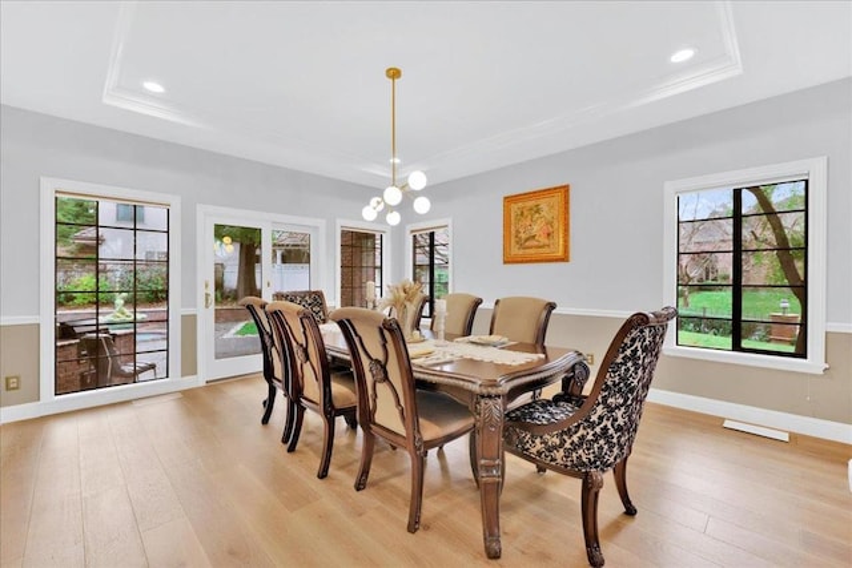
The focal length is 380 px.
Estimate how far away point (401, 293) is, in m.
2.477
